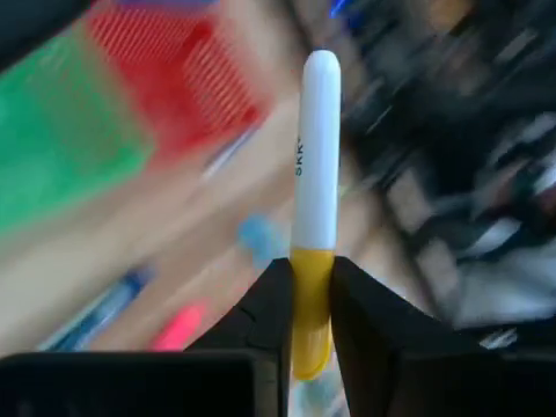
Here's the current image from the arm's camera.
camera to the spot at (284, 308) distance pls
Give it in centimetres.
7.3
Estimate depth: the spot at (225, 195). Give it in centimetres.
36.1
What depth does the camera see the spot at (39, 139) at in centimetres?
24.8
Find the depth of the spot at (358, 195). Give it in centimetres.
56.6
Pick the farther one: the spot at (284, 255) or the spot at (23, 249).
spot at (284, 255)
